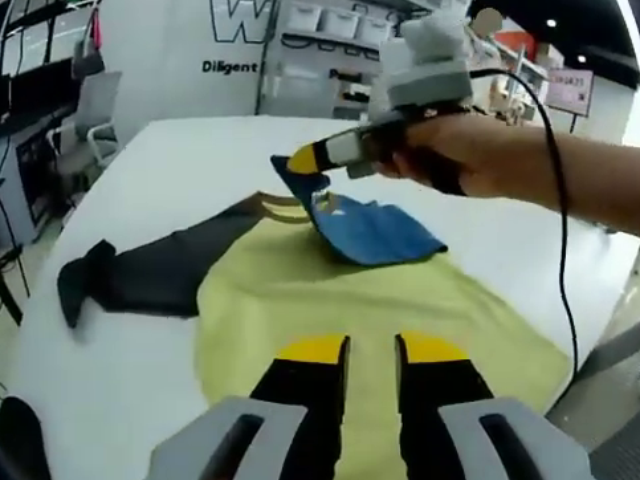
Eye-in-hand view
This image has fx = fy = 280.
Give me the depth of the spot at pixel [194, 411]. 7 inches
Need to know how much deeper the spot at pixel [293, 86] is than the white table at pixel [186, 171]. 53 inches
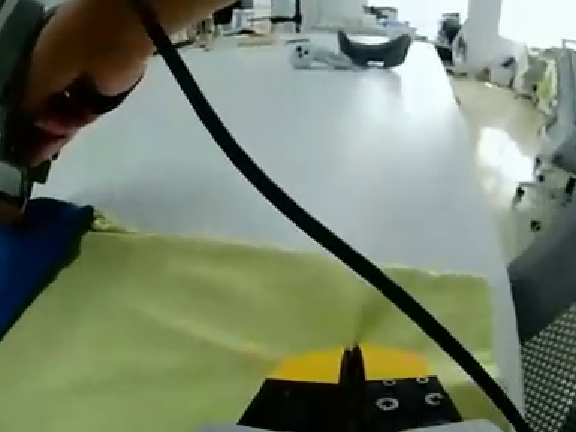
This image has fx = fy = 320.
Give me the depth of the garment at pixel [184, 344]. 5 inches
Need to know how much deeper the spot at pixel [543, 72] is than the white table at pixel [332, 135]. 113 inches
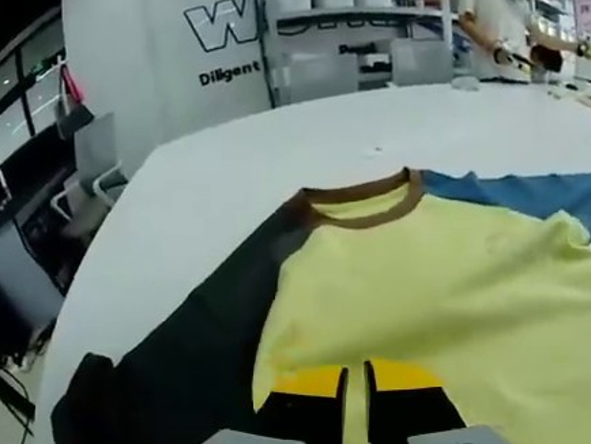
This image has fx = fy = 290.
Give me the depth of the dark sleeve at pixel [177, 371]. 7 inches
Need to know how much deeper the spot at pixel [157, 25] is than the brown collar at pixel [361, 199]. 60 inches
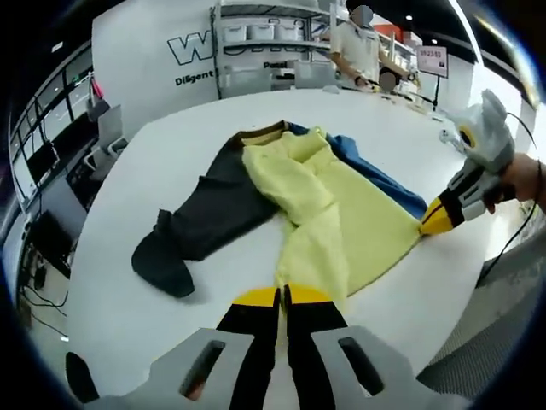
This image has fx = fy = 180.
Give me the depth of the white table at pixel [153, 145]. 18 inches
Need to know how much deeper the spot at pixel [172, 112] is than the spot at pixel [308, 92]. 43 inches
